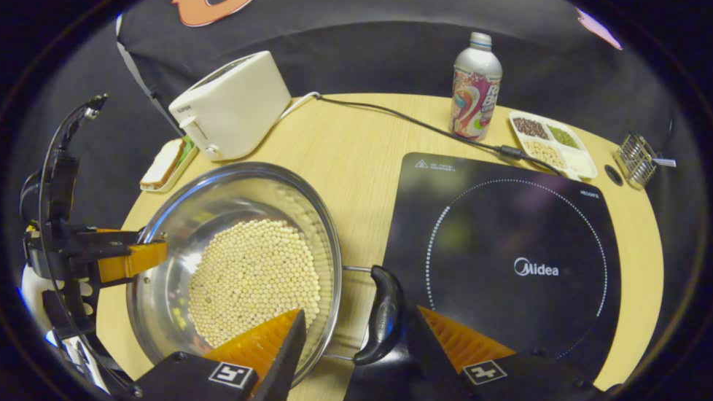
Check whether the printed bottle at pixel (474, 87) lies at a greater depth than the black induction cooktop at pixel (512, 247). Yep.
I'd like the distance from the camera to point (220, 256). Approx. 0.229 metres.
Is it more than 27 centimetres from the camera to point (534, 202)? Nope.
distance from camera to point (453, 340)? Approx. 0.088 metres.
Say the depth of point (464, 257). Approx. 0.176 metres.
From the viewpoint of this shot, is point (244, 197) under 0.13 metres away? Nope.
